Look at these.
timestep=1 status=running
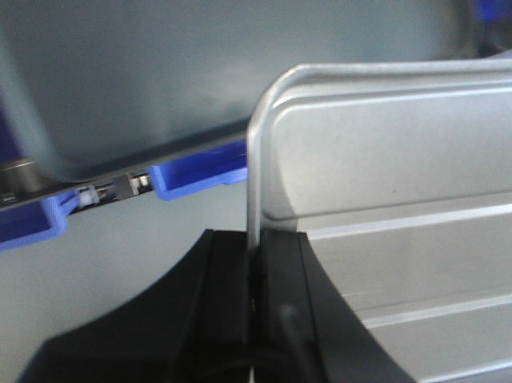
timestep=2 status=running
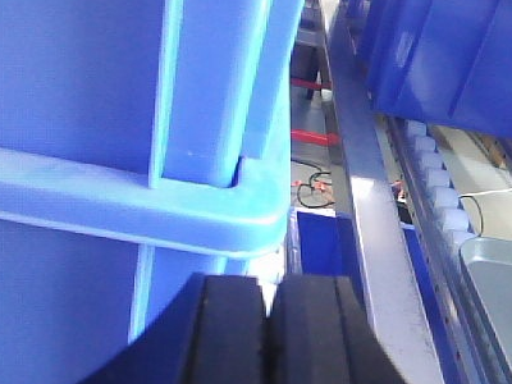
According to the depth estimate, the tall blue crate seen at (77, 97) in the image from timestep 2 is 21 cm from the camera.
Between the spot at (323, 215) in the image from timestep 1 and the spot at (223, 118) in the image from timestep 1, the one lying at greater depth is the spot at (223, 118) in the image from timestep 1.
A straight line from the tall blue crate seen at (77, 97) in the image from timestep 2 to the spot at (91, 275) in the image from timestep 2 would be 7 cm long.
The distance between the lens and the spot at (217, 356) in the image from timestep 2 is 9 cm.
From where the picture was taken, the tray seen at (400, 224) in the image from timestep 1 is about 16 cm away.
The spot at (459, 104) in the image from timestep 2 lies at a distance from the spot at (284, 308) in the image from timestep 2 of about 65 cm.
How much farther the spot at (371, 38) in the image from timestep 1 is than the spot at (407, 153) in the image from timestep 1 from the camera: 15 cm.
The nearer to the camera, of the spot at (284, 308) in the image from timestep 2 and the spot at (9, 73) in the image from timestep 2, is the spot at (284, 308) in the image from timestep 2.
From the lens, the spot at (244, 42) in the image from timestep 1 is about 29 cm away.
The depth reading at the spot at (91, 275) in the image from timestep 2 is 24 cm.
